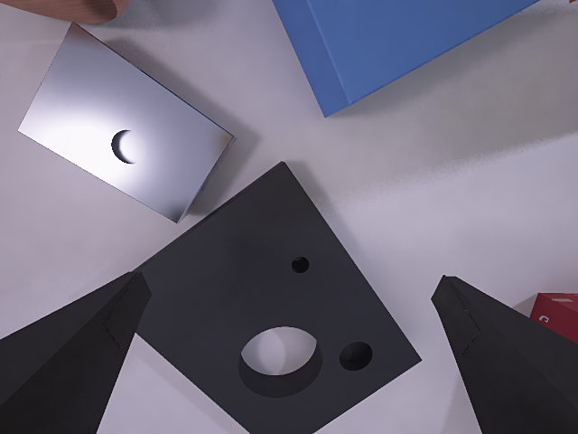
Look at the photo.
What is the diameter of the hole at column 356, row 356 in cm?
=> 2 centimeters.
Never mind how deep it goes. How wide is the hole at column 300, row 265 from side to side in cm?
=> 1 centimeter.
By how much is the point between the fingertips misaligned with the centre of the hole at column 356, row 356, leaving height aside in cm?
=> 9 centimeters.
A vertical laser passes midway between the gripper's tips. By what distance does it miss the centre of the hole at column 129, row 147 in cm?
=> 8 centimeters.
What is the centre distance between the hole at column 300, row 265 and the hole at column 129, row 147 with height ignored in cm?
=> 10 centimeters.
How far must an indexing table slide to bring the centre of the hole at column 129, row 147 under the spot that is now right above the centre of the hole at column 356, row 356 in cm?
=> 17 centimeters.
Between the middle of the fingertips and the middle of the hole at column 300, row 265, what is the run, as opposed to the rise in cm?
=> 2 centimeters.
